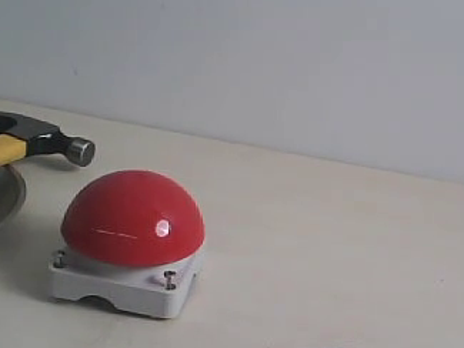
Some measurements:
Operator: How far does the camera sit from the red button at pixel (130, 217)?
Robot: Roughly 0.427 m.
Operator: At what distance from the camera does the yellow handle at pixel (0, 150) appear?
Robot: Roughly 0.532 m.
Operator: Measured side to side, is the red button at pixel (130, 217) larger than 0.06 m?
Robot: Yep.
Operator: What's the straight distance from the red button at pixel (130, 217) over to the yellow handle at pixel (0, 150)?
Robot: Roughly 0.170 m.
